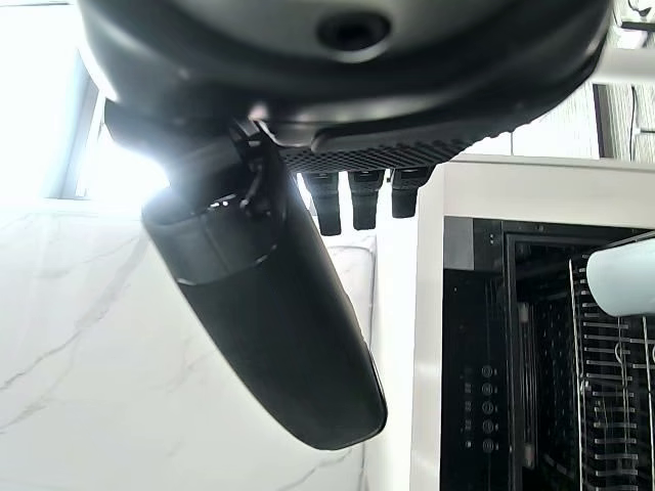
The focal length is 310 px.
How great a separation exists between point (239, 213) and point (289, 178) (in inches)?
0.57

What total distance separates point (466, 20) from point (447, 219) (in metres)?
0.483

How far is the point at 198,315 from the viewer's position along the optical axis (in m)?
0.071

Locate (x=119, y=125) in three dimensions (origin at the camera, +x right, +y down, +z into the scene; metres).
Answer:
(-0.035, -0.023, 0.053)

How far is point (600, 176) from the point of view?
49.8 centimetres

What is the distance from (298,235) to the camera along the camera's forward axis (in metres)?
0.069

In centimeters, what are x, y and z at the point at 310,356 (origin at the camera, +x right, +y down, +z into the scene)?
(-0.3, 2.4, 7.4)

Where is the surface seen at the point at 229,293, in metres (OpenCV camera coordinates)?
(-0.021, 0.008, 0.067)

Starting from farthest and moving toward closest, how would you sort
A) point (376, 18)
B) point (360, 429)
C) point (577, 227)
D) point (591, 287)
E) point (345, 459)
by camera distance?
point (345, 459) > point (577, 227) > point (591, 287) > point (360, 429) > point (376, 18)

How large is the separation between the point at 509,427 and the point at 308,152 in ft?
1.740

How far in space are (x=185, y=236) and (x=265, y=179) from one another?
19 mm

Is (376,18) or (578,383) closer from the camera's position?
(376,18)

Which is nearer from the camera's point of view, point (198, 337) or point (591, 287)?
point (591, 287)

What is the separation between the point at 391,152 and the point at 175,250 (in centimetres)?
5.4

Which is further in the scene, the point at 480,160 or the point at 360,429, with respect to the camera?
the point at 480,160

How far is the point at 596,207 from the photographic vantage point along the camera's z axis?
490 mm

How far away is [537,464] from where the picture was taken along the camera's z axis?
43.6 centimetres

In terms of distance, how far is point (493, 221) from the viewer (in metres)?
0.491

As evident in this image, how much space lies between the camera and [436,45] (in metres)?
0.045

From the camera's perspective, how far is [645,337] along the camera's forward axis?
44.3 centimetres

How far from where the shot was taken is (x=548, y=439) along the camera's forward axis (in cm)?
44.4

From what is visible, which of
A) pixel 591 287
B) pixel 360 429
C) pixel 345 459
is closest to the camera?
pixel 360 429

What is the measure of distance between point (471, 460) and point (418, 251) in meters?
0.304
